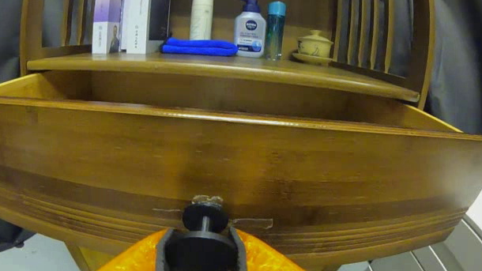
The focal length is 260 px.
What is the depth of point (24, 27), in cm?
25.8
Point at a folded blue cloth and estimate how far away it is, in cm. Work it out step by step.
Position in the image: (199, 47)
Opposite edges: (160, 46), (237, 48)
Apparent size = √((237 - 160)² + (48 - 46)²) = 77 px
Real size ≈ 13.8 cm
Depth = focal length × real size / apparent size = 260 × 13.8 / 77 = 46.6 cm
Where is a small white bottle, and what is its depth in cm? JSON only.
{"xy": [250, 30], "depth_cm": 46.8}
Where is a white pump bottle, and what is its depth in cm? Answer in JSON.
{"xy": [202, 9], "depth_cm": 46.5}
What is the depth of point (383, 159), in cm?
12.8
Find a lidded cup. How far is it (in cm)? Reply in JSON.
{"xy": [314, 45], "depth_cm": 48.1}
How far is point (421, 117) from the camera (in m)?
0.214
